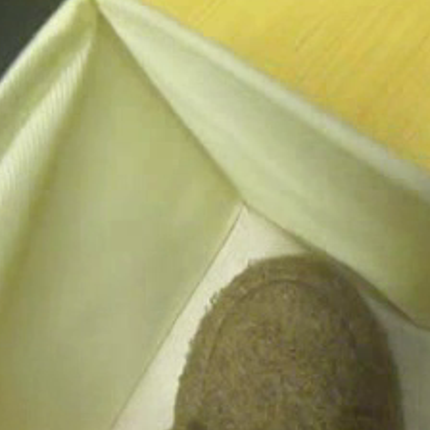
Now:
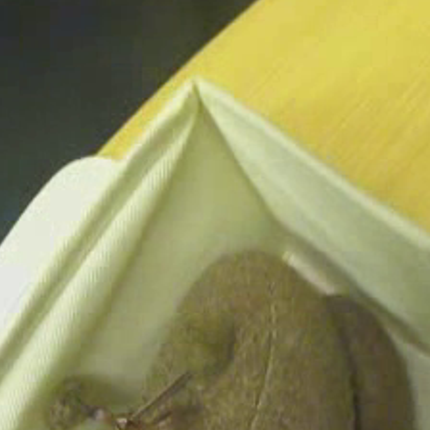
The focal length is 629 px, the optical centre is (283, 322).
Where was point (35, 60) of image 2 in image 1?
out of view
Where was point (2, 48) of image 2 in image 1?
out of view
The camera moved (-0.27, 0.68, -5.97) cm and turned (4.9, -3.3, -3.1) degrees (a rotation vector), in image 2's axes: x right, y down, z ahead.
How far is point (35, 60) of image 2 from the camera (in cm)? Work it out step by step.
Same point in image 1: out of view, so can't triangulate
Depth by eye ≈ 66.1 cm
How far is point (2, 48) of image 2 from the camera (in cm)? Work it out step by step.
Same point in image 1: out of view, so can't triangulate
Depth by eye ≈ 61.5 cm
